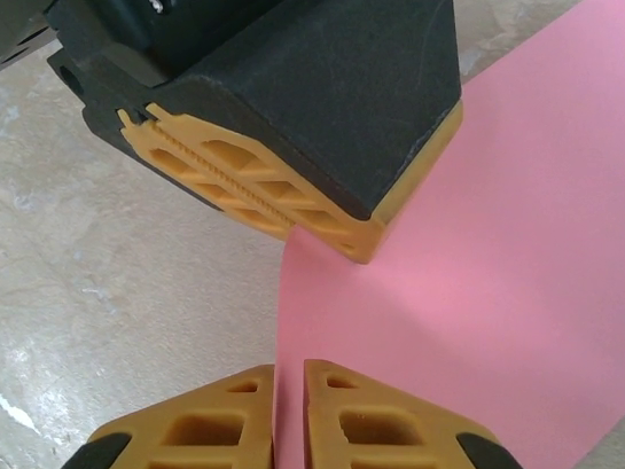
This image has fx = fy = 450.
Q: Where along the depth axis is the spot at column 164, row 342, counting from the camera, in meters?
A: ~0.137 m
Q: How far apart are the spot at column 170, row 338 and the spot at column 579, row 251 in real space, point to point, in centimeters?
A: ~13.0 cm
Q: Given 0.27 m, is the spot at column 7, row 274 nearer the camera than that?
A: yes
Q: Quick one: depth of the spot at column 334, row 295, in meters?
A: ~0.141 m
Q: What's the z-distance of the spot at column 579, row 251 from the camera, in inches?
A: ~5.7 in
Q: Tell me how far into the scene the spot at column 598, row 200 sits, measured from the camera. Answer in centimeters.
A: ~14.9 cm
